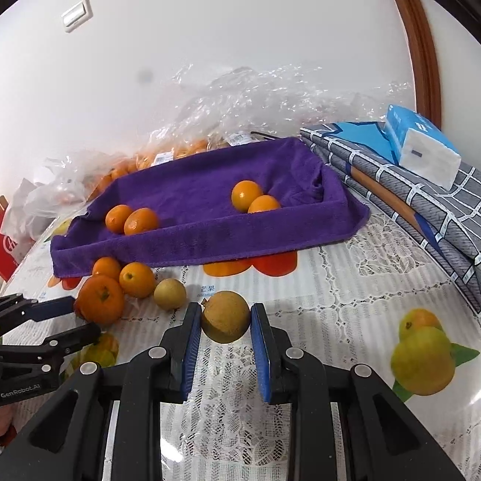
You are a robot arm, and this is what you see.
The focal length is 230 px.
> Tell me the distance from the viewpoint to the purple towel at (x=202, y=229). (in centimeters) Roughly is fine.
The purple towel at (x=202, y=229) sits 19 cm from the camera.
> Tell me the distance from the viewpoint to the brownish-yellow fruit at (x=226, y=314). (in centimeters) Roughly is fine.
The brownish-yellow fruit at (x=226, y=314) sits 11 cm from the camera.
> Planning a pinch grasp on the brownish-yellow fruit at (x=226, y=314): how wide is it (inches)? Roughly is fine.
The physical width of the brownish-yellow fruit at (x=226, y=314) comes out to 1 in.
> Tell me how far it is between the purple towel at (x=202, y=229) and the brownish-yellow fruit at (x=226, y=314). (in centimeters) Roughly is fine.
distance from the purple towel at (x=202, y=229) to the brownish-yellow fruit at (x=226, y=314) is roughly 10 cm
